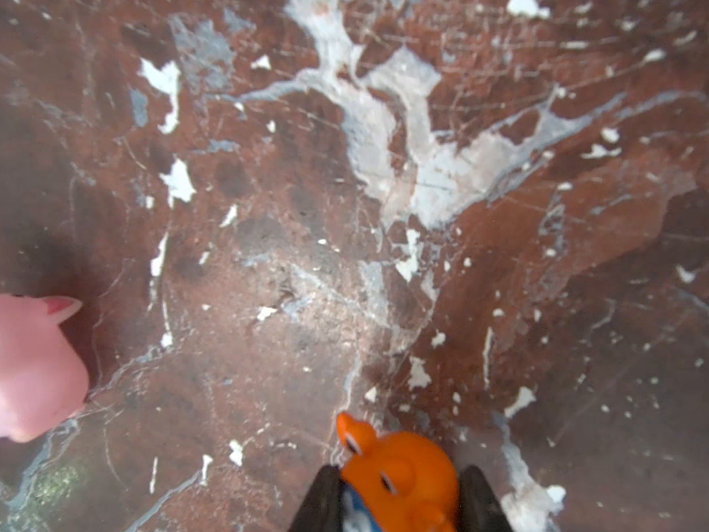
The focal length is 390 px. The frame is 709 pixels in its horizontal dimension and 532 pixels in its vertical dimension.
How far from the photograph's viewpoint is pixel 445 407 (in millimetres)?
108

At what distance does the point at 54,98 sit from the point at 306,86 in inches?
2.85

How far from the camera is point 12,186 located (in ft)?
0.418

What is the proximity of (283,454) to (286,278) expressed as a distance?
0.056 meters

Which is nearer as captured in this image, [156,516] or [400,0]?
[400,0]

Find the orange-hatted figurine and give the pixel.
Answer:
[409,490]

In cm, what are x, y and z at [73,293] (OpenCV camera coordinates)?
(-8.7, 0.8, 13.3)

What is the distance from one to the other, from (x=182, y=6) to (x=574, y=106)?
0.095m

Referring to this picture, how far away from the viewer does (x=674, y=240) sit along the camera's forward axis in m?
0.082

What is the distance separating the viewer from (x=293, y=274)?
4.34 inches

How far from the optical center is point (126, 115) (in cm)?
11.1

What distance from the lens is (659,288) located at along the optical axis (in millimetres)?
85

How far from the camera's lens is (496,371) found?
0.102 metres

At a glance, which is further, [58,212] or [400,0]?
[58,212]

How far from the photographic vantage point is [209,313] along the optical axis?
0.121 m

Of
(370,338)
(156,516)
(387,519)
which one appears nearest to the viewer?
(387,519)

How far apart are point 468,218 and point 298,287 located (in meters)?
0.049

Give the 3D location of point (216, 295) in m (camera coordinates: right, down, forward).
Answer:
(-0.039, 0.008, 0.119)
